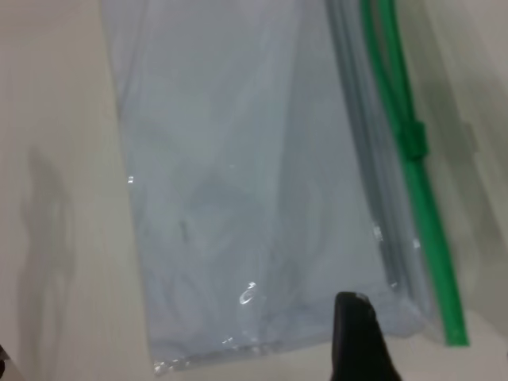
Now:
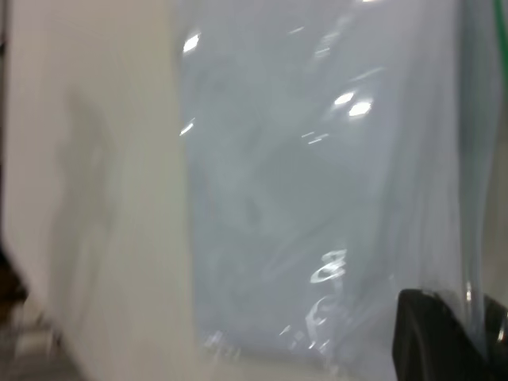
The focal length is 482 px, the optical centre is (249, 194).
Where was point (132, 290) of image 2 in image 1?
[95, 328]
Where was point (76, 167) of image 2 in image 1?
[37, 226]
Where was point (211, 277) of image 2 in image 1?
[156, 299]
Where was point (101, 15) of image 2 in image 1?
[47, 91]
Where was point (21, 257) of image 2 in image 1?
out of view
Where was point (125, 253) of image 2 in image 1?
[86, 296]
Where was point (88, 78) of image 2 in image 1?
[41, 146]
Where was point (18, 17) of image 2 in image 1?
out of view
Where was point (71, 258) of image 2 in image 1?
[40, 311]
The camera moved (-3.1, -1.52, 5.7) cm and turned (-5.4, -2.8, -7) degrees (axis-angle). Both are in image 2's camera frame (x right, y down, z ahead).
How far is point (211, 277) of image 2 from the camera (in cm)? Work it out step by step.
Match in image 1: (156, 299)
Lens distortion: small
Without the rotation = (156, 299) rotated by (5.4, 2.8, 7) degrees = (172, 241)
Parallax in x = 172 - 211 = -39 px
Pixels from centre = 172 - 249 = -77 px
Depth = (focal length * move right - pixels from centre * move ahead) / parallax = (482 * (-3.1) - (-77) * 5.7) / (-39) = (-1494.2 - (-438.9)) / (-39) = -1055.3 / (-39) = 27.1 cm
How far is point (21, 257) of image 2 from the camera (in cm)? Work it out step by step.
Match in image 1: out of view, so can't triangulate
Depth by eye ~ 61.4 cm
